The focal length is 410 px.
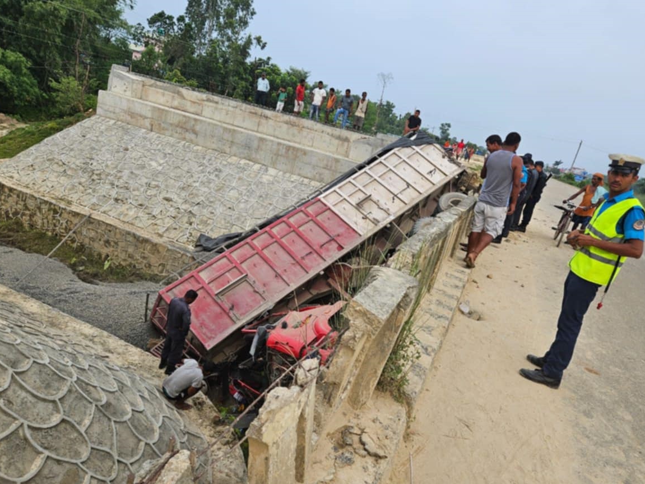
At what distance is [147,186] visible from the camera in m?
11.6

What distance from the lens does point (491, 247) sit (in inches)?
293

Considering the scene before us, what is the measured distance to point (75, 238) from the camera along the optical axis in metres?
11.0

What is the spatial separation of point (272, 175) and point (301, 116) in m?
2.54

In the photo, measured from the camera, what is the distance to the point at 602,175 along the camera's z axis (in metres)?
8.25

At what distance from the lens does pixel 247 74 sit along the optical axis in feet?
75.0

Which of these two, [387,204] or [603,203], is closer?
[603,203]

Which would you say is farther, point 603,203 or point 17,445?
point 603,203

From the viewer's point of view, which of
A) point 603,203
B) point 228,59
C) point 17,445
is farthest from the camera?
point 228,59

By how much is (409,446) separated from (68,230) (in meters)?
11.4

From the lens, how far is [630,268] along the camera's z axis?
8.84 metres

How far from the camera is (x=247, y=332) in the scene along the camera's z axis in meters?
5.97

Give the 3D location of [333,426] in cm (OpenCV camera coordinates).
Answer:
(6, 102, 224)

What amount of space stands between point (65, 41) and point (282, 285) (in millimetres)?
22956

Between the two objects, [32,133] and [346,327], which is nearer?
[346,327]

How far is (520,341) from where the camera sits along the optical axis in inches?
161

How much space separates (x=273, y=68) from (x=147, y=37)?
12.2 m

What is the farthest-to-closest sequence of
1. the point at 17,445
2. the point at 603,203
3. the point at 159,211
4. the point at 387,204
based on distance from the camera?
the point at 159,211 > the point at 387,204 > the point at 603,203 > the point at 17,445

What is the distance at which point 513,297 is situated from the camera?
5253 mm

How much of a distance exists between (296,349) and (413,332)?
104 centimetres

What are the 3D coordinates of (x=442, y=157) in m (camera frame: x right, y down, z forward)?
(2.53, -1.78, 8.70)

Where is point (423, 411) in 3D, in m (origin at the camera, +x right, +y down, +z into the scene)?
(0.71, 1.20, 2.86)

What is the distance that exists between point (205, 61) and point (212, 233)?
683 inches
